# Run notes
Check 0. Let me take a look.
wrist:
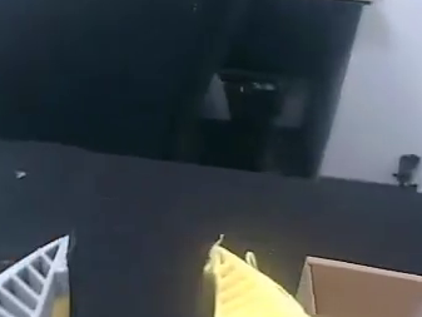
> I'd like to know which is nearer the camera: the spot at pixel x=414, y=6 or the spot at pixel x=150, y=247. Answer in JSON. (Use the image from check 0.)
{"value": "spot at pixel x=150, y=247"}
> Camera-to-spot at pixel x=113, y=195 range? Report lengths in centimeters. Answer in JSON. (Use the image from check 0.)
{"value_cm": 40.6}
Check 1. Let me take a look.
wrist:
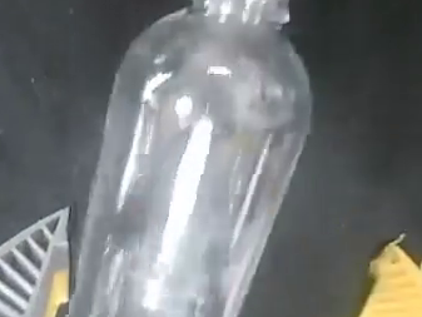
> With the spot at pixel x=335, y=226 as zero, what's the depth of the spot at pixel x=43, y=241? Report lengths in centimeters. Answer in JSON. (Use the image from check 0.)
{"value_cm": -7.7}
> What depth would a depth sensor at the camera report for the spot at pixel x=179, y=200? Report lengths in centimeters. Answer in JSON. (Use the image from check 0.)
{"value_cm": 41.7}
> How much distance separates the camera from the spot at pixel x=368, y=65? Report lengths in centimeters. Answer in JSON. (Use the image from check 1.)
{"value_cm": 14.7}
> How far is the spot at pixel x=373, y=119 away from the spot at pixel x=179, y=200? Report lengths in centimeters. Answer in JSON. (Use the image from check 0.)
{"value_cm": 144.4}
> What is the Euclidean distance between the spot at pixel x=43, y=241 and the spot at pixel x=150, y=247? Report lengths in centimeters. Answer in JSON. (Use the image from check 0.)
{"value_cm": 6.9}
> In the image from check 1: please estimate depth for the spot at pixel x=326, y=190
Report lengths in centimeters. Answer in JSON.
{"value_cm": 15.9}
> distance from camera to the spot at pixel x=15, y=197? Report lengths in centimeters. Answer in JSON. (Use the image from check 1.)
{"value_cm": 16.0}
